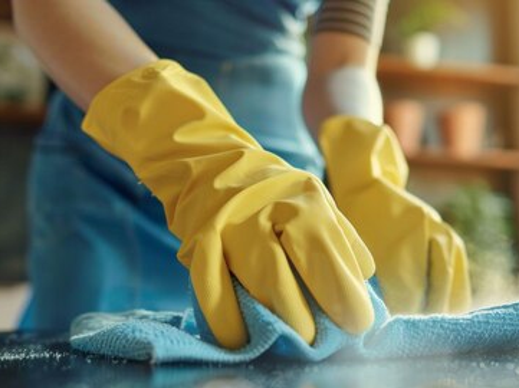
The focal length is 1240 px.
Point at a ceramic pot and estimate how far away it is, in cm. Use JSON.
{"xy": [463, 130], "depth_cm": 244.8}
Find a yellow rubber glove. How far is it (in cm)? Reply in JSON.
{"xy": [233, 204], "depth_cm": 80.4}
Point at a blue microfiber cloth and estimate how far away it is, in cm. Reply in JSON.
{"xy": [377, 344], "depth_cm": 78.3}
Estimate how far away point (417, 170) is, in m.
2.506
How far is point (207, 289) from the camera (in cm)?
77.8
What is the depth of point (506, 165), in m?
2.496
